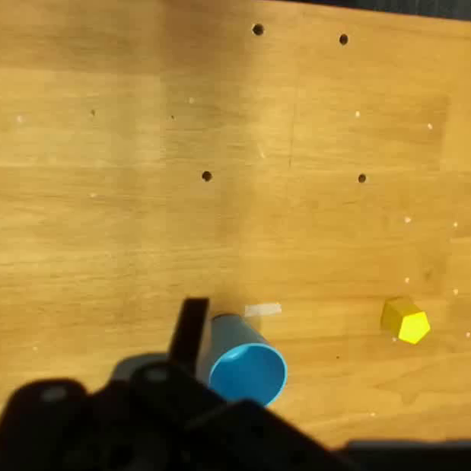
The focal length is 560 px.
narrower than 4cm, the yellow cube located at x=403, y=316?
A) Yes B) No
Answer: B) No
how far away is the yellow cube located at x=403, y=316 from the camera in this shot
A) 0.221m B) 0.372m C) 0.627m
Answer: C) 0.627m
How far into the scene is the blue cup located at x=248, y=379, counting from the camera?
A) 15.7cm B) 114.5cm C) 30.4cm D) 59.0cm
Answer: D) 59.0cm
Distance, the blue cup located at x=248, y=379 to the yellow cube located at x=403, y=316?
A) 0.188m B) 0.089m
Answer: A) 0.188m
